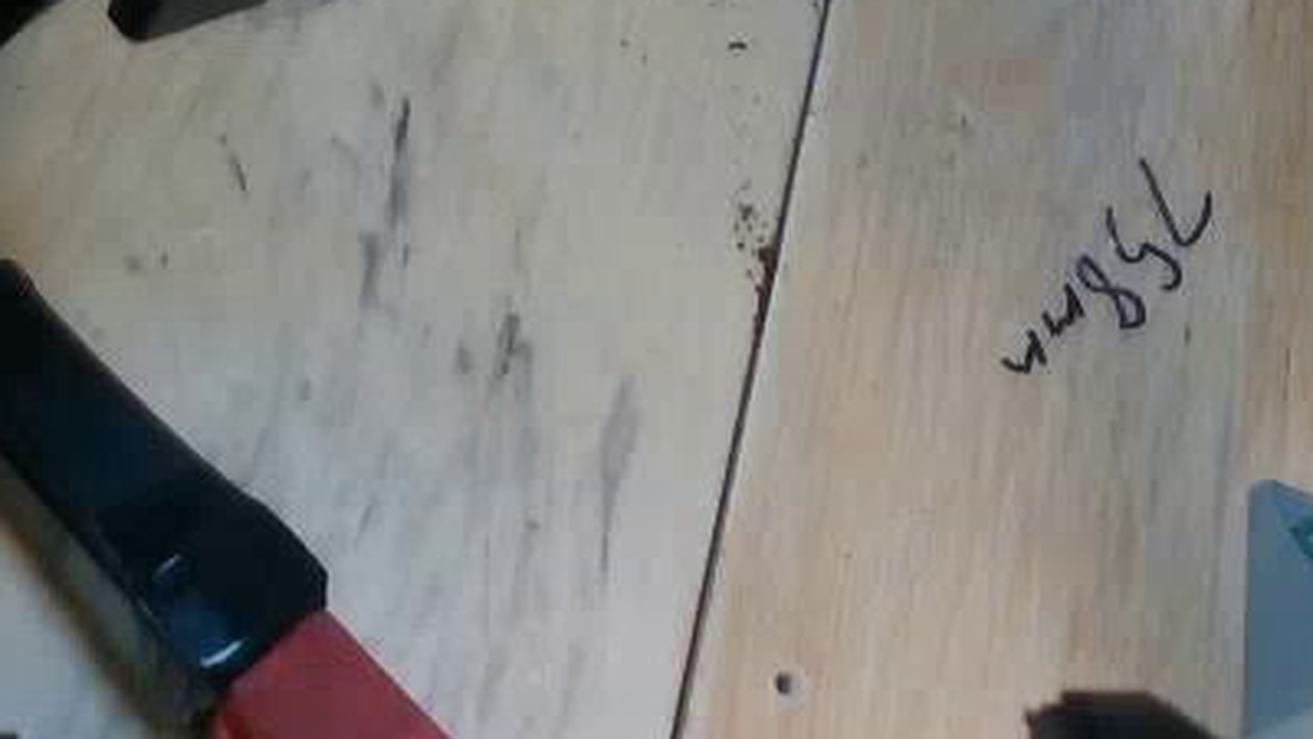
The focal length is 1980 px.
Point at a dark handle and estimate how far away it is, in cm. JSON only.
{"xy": [188, 573], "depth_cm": 27.6}
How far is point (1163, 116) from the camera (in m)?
0.414
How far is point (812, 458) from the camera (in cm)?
35.1
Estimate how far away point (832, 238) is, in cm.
37.4
